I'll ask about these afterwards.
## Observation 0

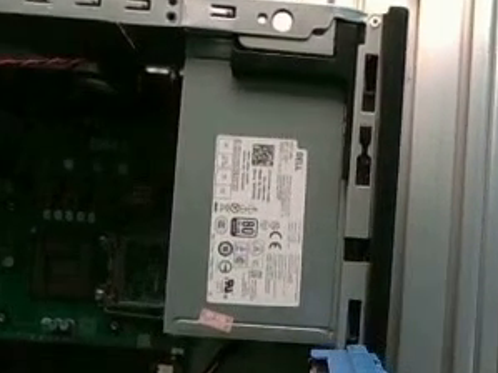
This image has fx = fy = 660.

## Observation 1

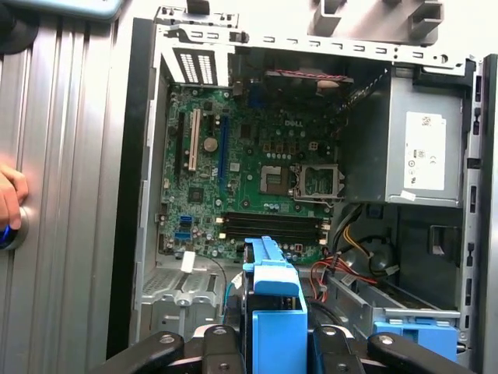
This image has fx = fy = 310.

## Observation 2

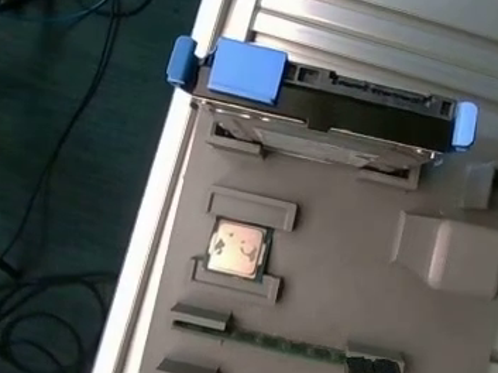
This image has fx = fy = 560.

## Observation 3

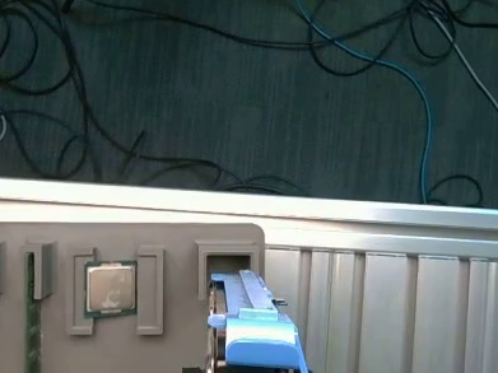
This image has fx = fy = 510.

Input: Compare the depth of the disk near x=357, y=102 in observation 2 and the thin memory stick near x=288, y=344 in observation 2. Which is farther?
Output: The thin memory stick
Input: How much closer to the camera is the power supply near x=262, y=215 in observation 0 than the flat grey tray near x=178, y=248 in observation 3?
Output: 2.0 inches
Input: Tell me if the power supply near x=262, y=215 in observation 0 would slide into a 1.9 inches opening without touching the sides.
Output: No
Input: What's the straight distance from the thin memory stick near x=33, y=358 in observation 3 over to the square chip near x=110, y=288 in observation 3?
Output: 2.7 inches
